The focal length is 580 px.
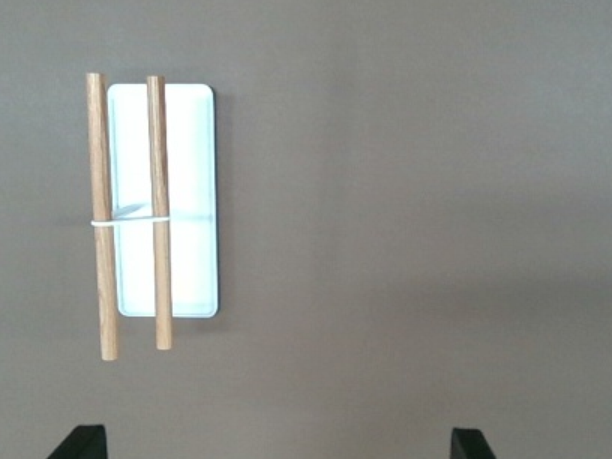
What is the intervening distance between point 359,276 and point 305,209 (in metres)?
0.091

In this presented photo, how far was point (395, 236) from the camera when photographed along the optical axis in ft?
1.979

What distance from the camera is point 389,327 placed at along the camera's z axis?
61.8cm

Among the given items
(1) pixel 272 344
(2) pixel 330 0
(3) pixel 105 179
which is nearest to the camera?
(3) pixel 105 179

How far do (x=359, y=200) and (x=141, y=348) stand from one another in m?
0.284

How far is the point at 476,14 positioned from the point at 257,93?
229mm

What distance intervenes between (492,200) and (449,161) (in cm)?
6.1

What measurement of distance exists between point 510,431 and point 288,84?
0.443 meters

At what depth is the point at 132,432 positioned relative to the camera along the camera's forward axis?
64.4cm

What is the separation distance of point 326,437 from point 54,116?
17.55 inches

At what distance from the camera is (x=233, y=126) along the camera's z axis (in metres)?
0.592

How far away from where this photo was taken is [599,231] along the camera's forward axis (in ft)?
1.955

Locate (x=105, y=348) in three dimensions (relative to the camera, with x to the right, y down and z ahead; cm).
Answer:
(-17.1, 10.2, 49.6)

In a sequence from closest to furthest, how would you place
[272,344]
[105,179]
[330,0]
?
1. [105,179]
2. [330,0]
3. [272,344]

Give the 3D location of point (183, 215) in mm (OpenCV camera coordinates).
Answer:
(-125, -14, 598)

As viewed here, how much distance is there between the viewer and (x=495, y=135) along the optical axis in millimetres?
586

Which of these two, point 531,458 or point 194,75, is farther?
point 531,458

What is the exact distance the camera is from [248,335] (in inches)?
24.56

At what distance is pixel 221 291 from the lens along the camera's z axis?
2.026ft

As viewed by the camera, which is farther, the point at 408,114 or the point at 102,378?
the point at 102,378

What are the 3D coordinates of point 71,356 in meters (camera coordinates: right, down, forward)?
(-0.256, 0.139, 0.634)

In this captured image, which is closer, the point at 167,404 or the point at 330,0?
the point at 330,0

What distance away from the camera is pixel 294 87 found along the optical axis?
1.919 ft
